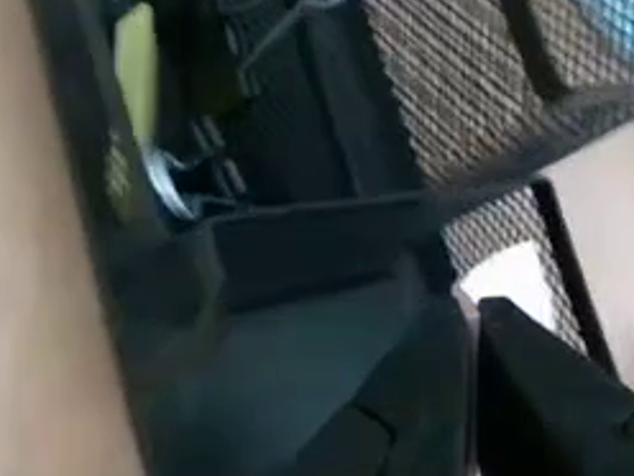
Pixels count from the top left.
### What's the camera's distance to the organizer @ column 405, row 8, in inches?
around 7in

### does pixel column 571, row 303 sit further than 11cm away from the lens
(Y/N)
Y

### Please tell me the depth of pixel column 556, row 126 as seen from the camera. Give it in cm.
around 16cm

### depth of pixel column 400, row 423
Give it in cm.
around 7cm

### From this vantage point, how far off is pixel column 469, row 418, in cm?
around 8cm

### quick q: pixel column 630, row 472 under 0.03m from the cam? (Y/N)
N

